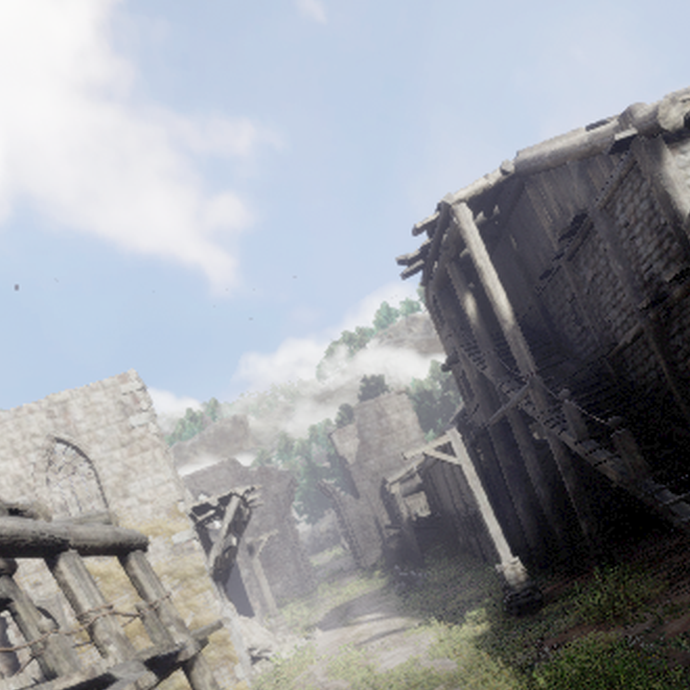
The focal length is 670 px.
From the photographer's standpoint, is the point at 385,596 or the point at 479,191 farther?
the point at 385,596

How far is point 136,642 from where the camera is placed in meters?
20.1

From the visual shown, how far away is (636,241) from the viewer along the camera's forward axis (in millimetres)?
14440

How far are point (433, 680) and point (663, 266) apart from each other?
9414mm

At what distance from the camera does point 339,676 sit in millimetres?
15652

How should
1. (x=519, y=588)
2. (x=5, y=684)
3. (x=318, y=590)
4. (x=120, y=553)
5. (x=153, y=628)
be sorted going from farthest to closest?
1. (x=318, y=590)
2. (x=519, y=588)
3. (x=120, y=553)
4. (x=153, y=628)
5. (x=5, y=684)

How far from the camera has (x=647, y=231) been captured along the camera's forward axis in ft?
45.9

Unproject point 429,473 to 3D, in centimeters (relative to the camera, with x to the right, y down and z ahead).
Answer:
(457, 703, 3488)

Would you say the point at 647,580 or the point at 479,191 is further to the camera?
the point at 479,191

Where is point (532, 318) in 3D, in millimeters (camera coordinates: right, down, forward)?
(5977, -693, 21224)

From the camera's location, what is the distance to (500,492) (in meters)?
22.7

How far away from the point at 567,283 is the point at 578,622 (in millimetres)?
9537

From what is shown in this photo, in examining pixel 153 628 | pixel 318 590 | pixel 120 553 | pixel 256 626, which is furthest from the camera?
pixel 318 590

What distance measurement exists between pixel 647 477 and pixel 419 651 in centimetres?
660

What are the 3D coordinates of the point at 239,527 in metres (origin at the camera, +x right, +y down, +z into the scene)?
(-3.93, 6.99, 24.68)

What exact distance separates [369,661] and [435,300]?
41.7ft

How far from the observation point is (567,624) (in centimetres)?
1159

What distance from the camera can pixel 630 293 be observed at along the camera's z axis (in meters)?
14.9

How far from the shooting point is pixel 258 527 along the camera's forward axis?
44836 millimetres

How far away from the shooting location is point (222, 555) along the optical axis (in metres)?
22.8

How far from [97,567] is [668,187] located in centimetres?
1896

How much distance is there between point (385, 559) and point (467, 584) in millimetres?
19179

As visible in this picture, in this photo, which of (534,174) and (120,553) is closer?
(120,553)
